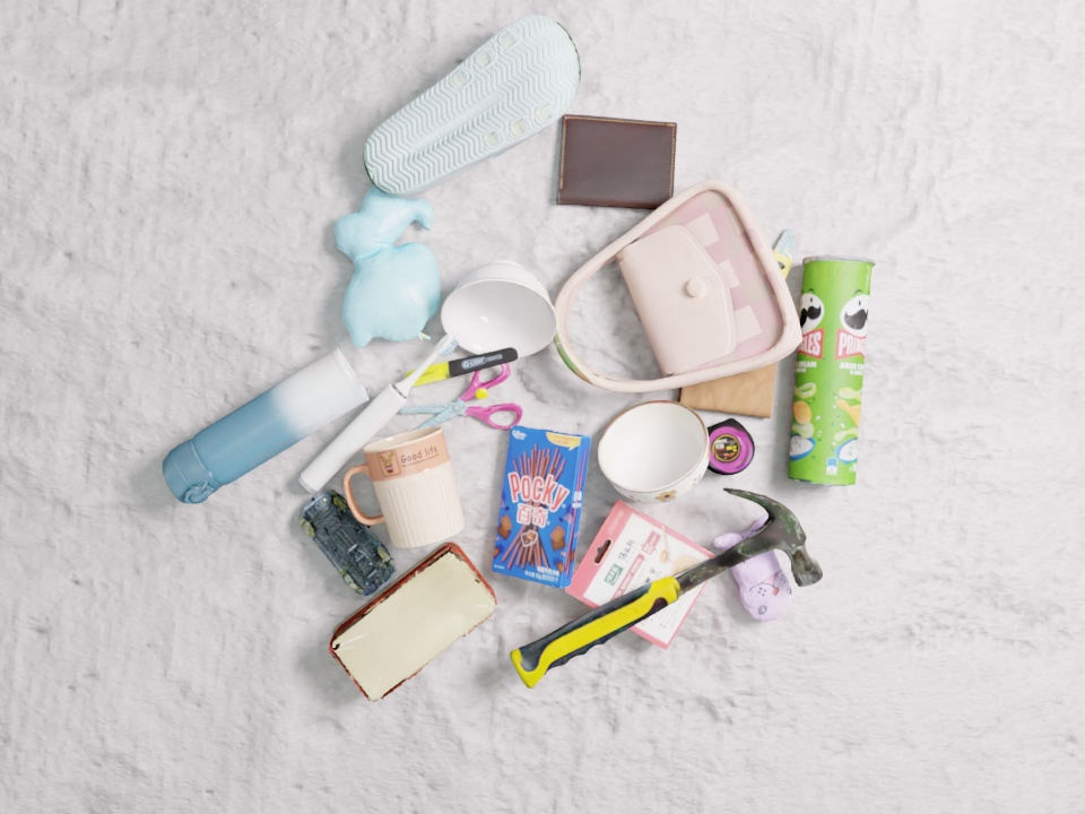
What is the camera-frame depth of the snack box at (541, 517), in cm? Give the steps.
Edges: (551, 430), (530, 580)
Actual size across the line of sight ≈ 15.6 cm
Size in pixels = √((551 − 530)² + (580 − 430)²) = 151 px
Focal length ≈ 1040 px
Distance = focal length × actual size / size in pixels = 1040 × 15.6 / 151 = 107.4 cm
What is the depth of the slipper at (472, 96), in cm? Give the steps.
Edges: (379, 187), (573, 41)
Actual size across the line of sight ≈ 24.8 cm
Size in pixels = √((573 − 379)² + (187 − 41)²) = 243 px
Distance = focal length × actual size / size in pixels = 1040 × 24.8 / 243 = 106.1 cm
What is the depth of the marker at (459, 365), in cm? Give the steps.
Edges: (413, 383), (518, 356)
Actual size across the line of sight ≈ 11.3 cm
Size in pixels = √((518 − 413)² + (383 − 356)²) = 108 px
Distance = focal length × actual size / size in pixels = 1040 × 11.3 / 108 = 108.8 cm
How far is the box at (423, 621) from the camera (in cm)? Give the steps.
Edges: (346, 673), (478, 571)
Actual size across the line of sight ≈ 17.2 cm
Size in pixels = √((478 − 346)² + (673 − 571)²) = 167 px
Distance = focal length × actual size / size in pixels = 1040 × 17.2 / 167 = 107.1 cm
